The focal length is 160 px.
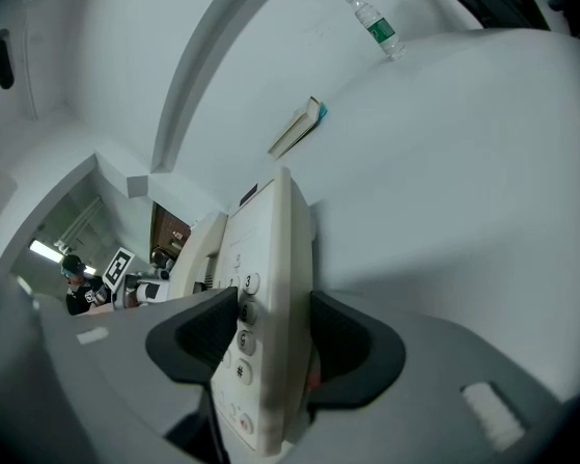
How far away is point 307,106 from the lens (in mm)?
400

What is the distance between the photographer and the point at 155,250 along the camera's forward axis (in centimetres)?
216.2

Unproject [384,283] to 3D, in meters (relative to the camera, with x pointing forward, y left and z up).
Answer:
(0.101, -0.065, -0.037)

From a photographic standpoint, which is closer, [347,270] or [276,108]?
[347,270]

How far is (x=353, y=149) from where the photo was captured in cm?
21.4

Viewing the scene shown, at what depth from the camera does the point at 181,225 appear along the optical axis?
1.987 m

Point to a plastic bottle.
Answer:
(373, 25)

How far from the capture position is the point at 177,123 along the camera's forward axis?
81.4cm

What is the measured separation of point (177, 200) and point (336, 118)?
1490mm

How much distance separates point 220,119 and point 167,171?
0.832m

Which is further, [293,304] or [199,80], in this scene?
[199,80]

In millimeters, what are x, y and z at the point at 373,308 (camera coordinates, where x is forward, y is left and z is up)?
(70, -41, -38)

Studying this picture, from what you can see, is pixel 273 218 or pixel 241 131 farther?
pixel 241 131

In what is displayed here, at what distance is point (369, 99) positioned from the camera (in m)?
0.257

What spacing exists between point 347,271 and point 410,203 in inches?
2.97

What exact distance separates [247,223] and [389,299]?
116mm

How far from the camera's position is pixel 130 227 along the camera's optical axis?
2.321 metres

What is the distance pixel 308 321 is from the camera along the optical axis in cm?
9.8

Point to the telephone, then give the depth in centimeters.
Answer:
[267,255], 9.8 centimeters
